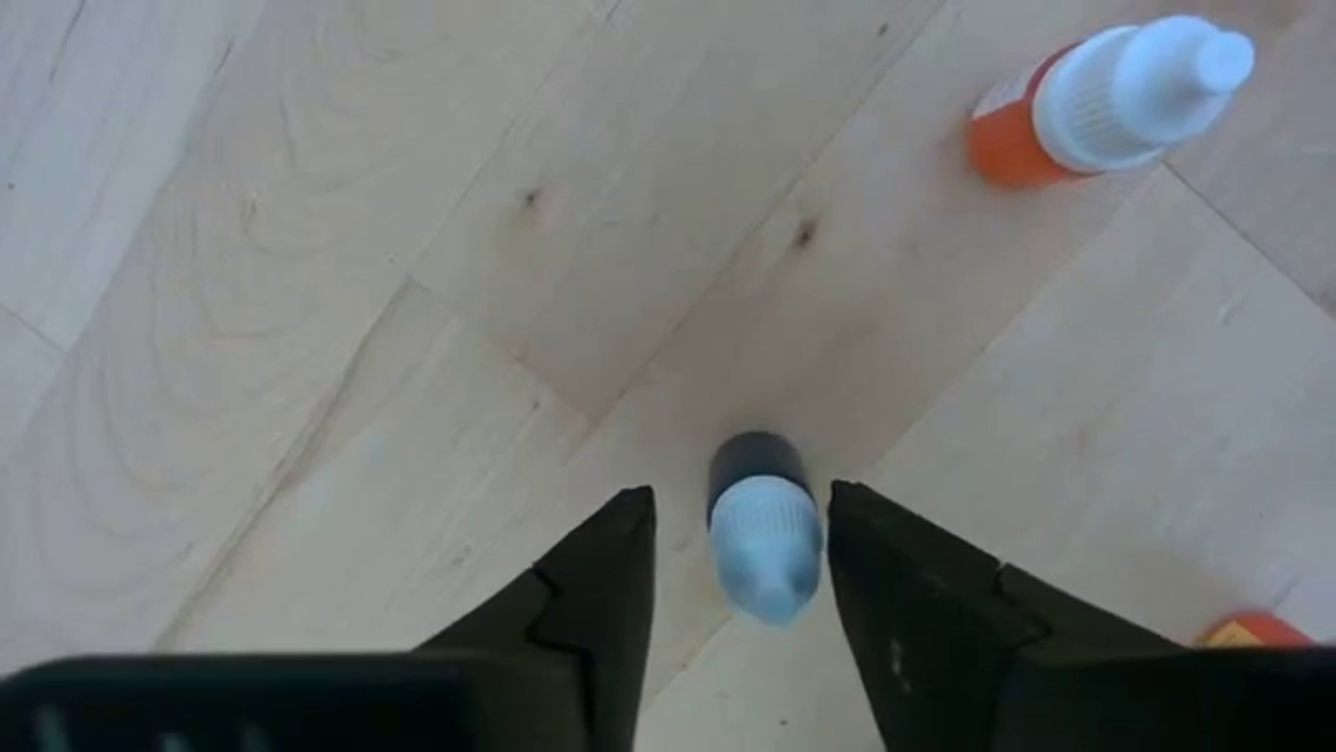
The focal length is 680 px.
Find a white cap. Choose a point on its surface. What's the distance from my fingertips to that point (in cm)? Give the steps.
Where the fingertips would meet: at (736, 500), depth ≈ 11.0 cm
White cap: at (762, 519), depth ≈ 9.7 cm
Forward = object depth − fingertip depth = 9.7 − 11.0 = -1.3 cm
Right of the fingertips ≈ 0.3 cm
Down from the fingertips ≈ 0.1 cm
Straight-line distance = √(forward² + right² + down²) = √((-1.3)² + 0.3² + 0.1²) = 1.3 cm
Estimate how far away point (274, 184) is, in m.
0.13
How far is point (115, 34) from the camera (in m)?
0.12
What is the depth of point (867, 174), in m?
0.12
